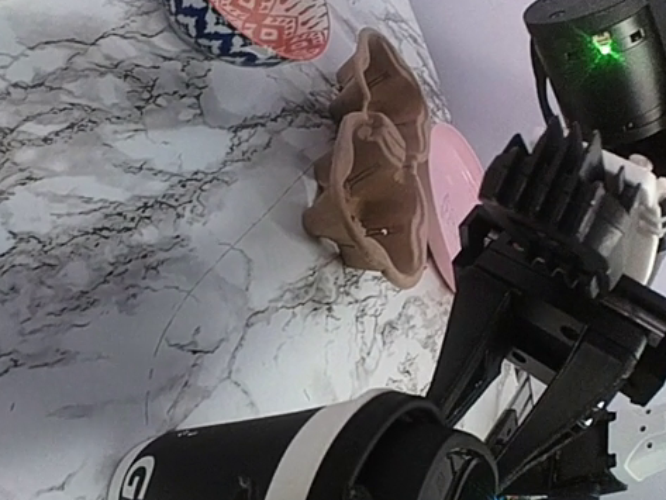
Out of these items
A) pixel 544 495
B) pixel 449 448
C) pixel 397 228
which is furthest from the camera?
pixel 544 495

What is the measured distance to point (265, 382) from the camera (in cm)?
24.0

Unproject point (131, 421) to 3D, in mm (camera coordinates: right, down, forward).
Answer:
(-82, 71, 175)

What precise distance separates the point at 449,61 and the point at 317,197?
1.549ft

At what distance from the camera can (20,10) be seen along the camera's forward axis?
16.5 centimetres

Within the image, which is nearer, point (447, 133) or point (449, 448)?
point (449, 448)

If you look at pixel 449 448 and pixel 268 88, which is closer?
pixel 449 448

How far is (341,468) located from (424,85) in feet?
1.689

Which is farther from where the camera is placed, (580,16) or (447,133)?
(447,133)

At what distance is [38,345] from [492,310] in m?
0.167

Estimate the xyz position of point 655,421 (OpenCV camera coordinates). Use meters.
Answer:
(0.300, 0.154, 0.351)

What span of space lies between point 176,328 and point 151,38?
15.3cm

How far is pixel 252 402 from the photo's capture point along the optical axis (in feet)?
0.753

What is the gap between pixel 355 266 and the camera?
320mm

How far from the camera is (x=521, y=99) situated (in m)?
0.617

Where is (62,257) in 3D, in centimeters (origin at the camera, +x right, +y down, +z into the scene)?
(-10.7, 0.2, 16.7)

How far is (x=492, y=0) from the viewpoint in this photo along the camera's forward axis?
0.615 meters

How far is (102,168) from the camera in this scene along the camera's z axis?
0.189m

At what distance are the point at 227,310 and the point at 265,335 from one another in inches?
1.11

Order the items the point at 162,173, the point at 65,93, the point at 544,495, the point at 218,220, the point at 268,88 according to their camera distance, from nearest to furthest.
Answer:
the point at 65,93 → the point at 162,173 → the point at 218,220 → the point at 268,88 → the point at 544,495

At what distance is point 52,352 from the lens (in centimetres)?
15.5

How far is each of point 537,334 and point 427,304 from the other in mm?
231

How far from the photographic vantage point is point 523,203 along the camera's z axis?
0.324 feet
